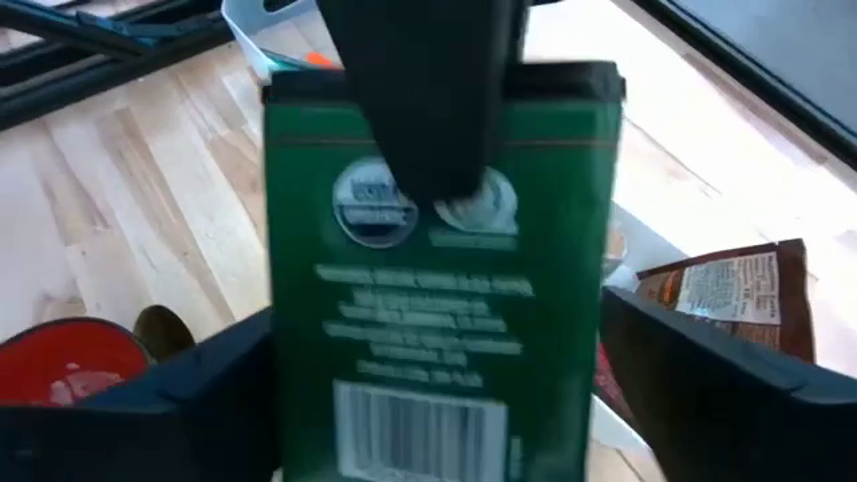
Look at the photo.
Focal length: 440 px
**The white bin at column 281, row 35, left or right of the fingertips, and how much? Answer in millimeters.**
Left by 163 mm

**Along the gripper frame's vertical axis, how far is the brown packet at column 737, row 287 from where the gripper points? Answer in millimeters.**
Down by 64 mm

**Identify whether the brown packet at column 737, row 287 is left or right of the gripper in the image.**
Right

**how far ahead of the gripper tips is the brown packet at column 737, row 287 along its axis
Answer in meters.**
0.139 m

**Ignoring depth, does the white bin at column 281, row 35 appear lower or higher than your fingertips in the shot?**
Higher

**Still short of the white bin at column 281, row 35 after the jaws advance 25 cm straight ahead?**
Yep

